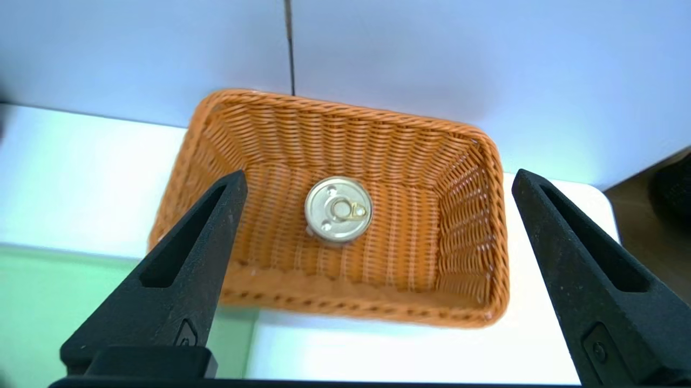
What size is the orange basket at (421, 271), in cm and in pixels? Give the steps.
True span ≈ 29.5 cm
Edges: (166, 189), (505, 225)
Span in pixels = √((505 − 166)² + (225 − 189)²) = 341 px
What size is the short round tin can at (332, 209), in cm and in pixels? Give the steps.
True span ≈ 6.6 cm
Edges: (304, 209), (372, 209)
Span in pixels = 372 − 304 = 68 px
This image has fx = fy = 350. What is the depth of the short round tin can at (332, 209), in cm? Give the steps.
Distance = focal length × true span / span in pixels = 350 × 6.6 / 68 = 34.0 cm
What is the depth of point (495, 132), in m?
0.371
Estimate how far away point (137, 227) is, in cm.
36.4
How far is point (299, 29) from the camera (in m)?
0.275
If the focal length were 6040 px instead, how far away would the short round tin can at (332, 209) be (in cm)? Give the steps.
Distance = focal length × true span / span in pixels = 6040 × 6.6 / 68 = 586.2 cm
